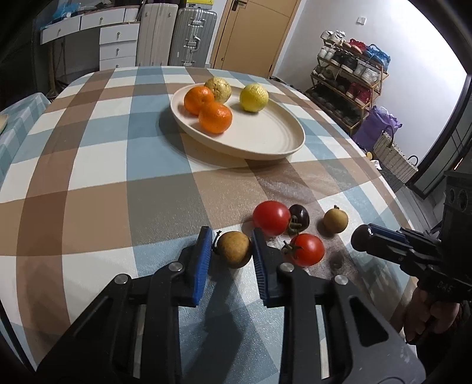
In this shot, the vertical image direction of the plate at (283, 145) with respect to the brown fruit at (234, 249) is up.
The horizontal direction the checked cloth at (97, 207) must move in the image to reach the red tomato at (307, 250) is right.
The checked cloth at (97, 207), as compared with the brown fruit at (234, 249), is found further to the left in the image.
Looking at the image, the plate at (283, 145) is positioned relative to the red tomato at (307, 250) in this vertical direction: up.
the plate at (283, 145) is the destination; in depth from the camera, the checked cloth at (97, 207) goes farther
